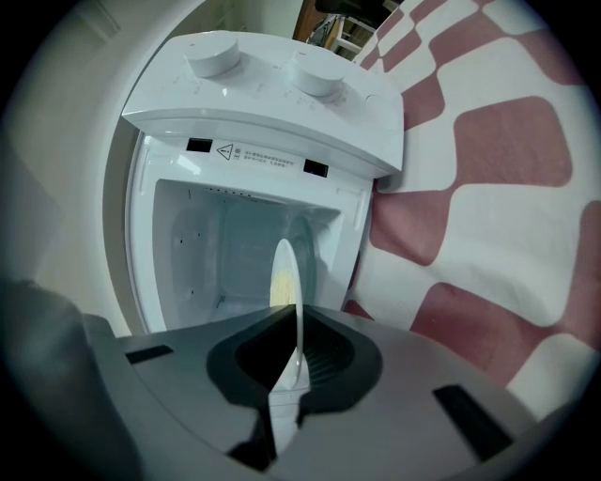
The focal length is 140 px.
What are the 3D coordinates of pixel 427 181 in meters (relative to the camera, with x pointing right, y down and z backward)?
(0.108, -0.048, -0.093)

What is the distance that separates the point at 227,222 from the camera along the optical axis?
1.107 feet

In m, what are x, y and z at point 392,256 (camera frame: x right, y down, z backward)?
(0.089, 0.018, -0.123)

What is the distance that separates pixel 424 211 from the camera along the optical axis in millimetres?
95

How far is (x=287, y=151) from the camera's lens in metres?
0.109

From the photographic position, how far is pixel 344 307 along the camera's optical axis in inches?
7.00

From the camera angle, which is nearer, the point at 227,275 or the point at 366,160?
the point at 366,160

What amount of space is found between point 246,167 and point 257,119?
0.040m

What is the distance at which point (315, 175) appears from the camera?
121 mm

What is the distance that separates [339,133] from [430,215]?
96mm

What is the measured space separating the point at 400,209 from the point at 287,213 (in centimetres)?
28.7

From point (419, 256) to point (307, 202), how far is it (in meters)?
0.107

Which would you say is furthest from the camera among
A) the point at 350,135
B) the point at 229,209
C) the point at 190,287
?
the point at 229,209

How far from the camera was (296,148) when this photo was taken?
10.5cm

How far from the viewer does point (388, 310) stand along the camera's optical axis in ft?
0.377

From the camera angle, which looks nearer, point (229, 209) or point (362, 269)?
point (362, 269)

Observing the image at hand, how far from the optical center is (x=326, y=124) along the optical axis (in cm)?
8.2
